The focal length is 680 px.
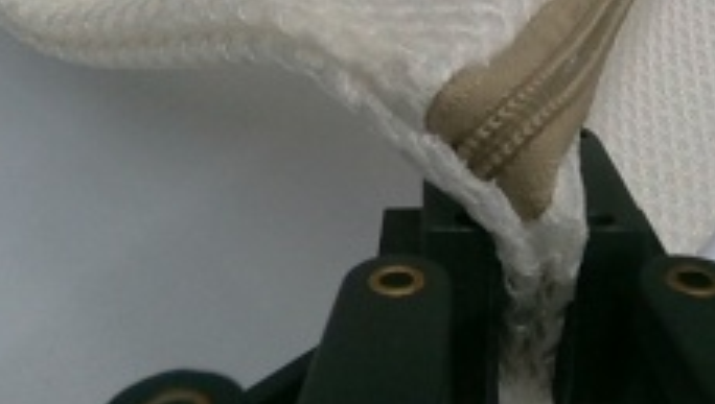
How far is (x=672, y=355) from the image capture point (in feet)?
0.196

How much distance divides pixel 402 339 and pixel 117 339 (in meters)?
0.071

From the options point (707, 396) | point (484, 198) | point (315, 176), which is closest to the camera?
point (707, 396)

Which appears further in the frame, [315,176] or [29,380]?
[315,176]

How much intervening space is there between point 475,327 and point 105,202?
0.078m

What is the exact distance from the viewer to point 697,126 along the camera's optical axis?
13.7 centimetres

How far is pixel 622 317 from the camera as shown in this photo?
0.074 meters

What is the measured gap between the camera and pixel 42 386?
11.5 centimetres

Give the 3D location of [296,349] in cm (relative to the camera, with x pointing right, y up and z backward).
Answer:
(-1.0, -2.5, -12.3)

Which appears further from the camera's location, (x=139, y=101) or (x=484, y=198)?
(x=139, y=101)

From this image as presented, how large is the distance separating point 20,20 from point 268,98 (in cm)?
5.3

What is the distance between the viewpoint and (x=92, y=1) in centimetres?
10.0

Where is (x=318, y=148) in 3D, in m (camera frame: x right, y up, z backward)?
(-0.008, 0.011, -0.140)

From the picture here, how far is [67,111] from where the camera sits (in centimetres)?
13.6

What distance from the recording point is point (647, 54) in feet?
0.461

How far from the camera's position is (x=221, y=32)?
0.272 feet

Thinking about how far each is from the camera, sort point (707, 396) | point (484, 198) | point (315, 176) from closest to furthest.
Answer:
point (707, 396), point (484, 198), point (315, 176)

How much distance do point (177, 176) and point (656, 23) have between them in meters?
0.107

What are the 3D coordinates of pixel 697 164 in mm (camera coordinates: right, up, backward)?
(70, 7, -133)

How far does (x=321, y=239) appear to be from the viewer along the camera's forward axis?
13.2 centimetres

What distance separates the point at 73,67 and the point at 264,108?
0.038 m

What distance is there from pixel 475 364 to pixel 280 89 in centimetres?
8.2

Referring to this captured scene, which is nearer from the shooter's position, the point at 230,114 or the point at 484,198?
the point at 484,198
